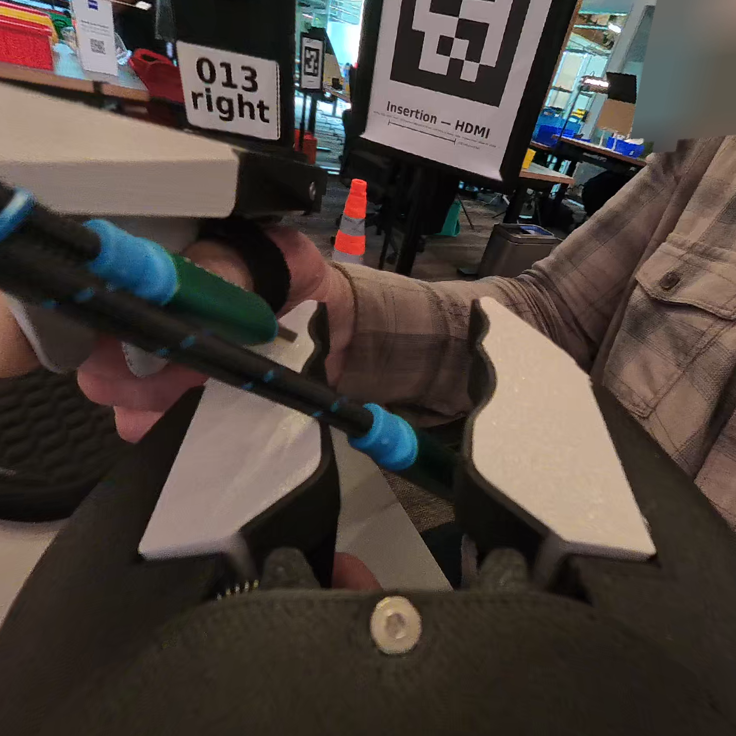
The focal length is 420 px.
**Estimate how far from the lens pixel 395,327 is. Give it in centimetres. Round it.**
Approximately 27 cm.

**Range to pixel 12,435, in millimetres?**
Looks like 290 mm.

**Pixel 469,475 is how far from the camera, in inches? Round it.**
It's about 3 in away.

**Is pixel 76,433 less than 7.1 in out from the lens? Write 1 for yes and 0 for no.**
0

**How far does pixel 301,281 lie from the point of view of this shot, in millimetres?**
Depth: 162 mm.

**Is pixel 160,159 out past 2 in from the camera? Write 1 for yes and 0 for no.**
1

